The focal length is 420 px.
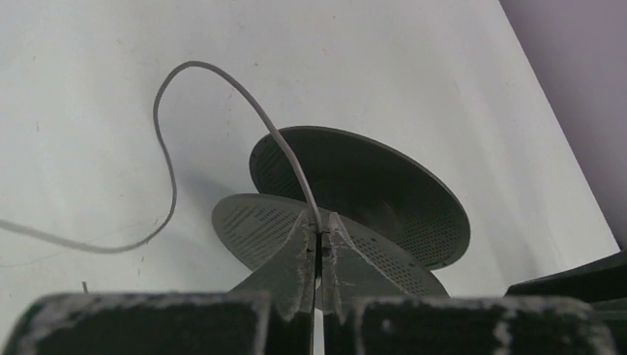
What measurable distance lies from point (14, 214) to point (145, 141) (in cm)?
11.9

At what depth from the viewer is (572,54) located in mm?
776

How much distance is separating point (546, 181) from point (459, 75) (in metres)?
0.234

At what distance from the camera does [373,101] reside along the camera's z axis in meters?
0.557

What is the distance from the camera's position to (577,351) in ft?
0.101

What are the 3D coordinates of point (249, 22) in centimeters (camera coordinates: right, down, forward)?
(-7.8, -18.8, 50.1)

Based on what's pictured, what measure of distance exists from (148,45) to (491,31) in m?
0.613

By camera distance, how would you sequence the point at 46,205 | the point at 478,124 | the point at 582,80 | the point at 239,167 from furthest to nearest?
the point at 582,80
the point at 478,124
the point at 239,167
the point at 46,205

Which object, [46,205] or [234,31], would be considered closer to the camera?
[46,205]

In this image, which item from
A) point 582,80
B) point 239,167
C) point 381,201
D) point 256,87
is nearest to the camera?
point 381,201

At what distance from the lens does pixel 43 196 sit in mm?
346

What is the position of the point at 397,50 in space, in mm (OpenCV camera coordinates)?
(125, -189, 613)

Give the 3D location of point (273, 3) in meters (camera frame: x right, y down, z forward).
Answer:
(-0.051, -0.223, 0.528)

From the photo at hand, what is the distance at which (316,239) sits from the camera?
11.3cm

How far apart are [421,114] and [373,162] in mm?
347

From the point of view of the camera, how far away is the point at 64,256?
1.117 feet

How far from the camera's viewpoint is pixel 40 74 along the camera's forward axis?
373 millimetres

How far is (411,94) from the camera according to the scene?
23.56 inches

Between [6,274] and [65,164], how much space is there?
0.312 feet

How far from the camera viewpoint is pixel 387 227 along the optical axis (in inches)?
11.36

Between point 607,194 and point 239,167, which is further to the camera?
point 607,194

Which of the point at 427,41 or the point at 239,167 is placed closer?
the point at 239,167

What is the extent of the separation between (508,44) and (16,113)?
0.776 metres
